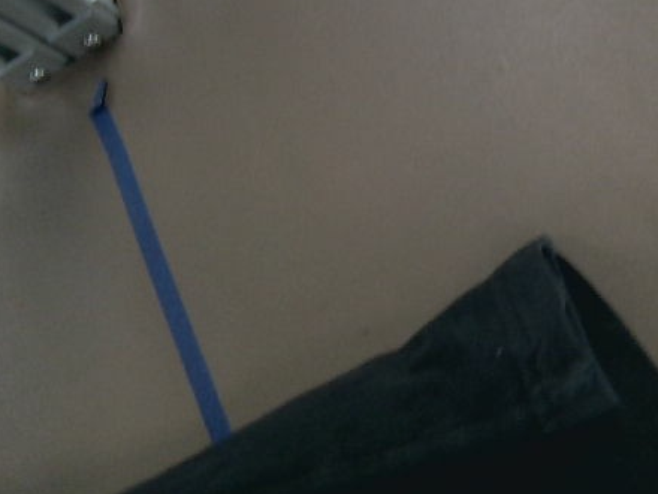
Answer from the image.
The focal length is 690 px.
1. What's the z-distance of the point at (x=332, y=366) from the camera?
In camera coordinates, the point at (x=332, y=366) has a depth of 27.9 cm.
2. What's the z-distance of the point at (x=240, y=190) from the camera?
In camera coordinates, the point at (x=240, y=190) has a depth of 30.6 cm.
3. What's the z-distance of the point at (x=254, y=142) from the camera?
In camera coordinates, the point at (x=254, y=142) has a depth of 30.8 cm.
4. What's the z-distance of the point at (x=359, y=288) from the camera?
In camera coordinates, the point at (x=359, y=288) has a depth of 28.0 cm.
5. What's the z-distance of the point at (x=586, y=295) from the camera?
In camera coordinates, the point at (x=586, y=295) has a depth of 24.7 cm.
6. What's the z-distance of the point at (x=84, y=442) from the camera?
In camera coordinates, the point at (x=84, y=442) has a depth of 31.0 cm.
